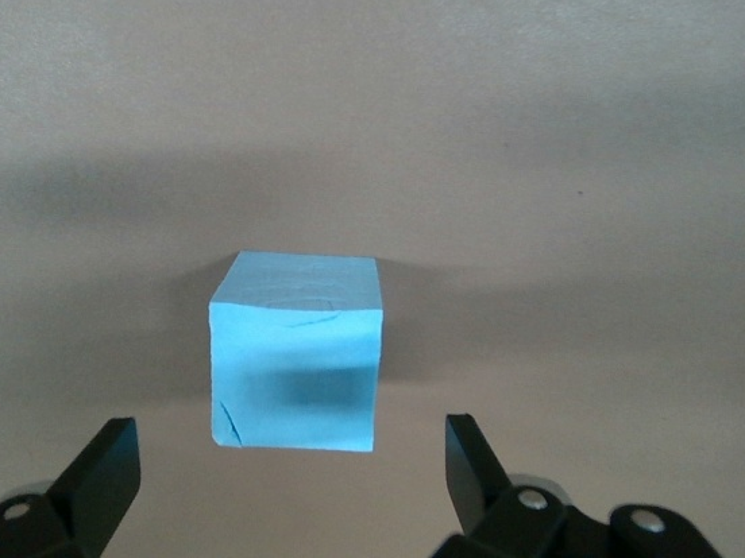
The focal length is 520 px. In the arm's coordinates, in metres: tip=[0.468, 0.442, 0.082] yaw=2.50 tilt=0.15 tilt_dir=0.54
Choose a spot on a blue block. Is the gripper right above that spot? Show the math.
Blue block: at (294, 318)
Where the gripper would land: (299, 390)
Offset right in the picture ≈ -0.001 m
Offset up in the picture ≈ 0.027 m
Picture right, in the arm's axes = (cos(yaw), sin(yaw)) = (cos(2.50), sin(2.50)) = (-0.801, 0.598)
Picture up, in the arm's axes = (-sin(yaw), cos(yaw)) = (-0.598, -0.801)
Move = offset right × picture right + offset up × picture up = -0.001 × (-0.801, 0.598) + 0.027 × (-0.598, -0.801) = (-0.015, -0.022) m
Target = tip + move = (0.468, 0.442) + (-0.015, -0.022) = (0.453, 0.420) m
Length of the move = √((-0.015)² + (-0.022)²) = 0.027 m
Lined up (within 0.02 m)? 0.027 ≥ 0.02, so no
